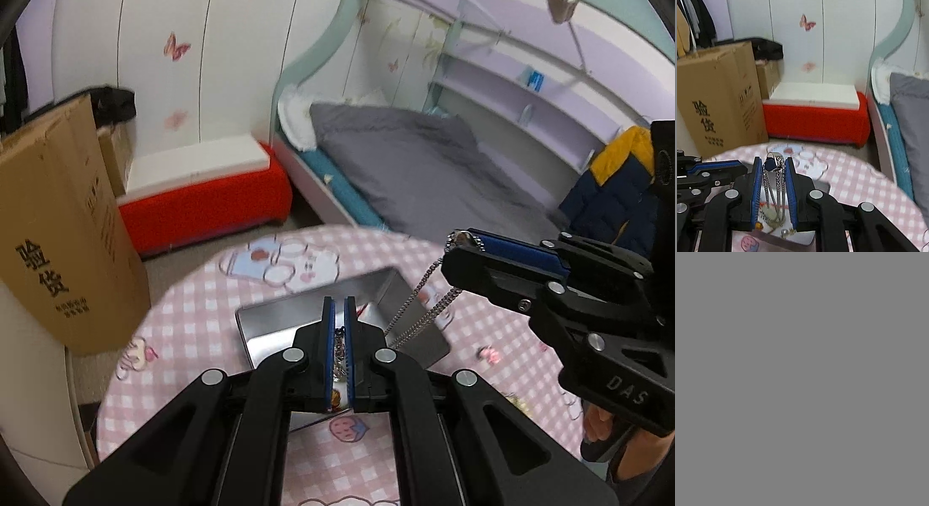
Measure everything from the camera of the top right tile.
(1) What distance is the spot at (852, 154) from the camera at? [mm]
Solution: 1242 mm
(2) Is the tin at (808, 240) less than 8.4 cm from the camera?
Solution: nope
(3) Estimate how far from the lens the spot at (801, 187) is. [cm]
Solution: 9.0 cm
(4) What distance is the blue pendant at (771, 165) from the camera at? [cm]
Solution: 12.2 cm
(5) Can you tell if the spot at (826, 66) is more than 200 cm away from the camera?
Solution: nope
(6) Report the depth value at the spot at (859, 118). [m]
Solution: 1.099 m
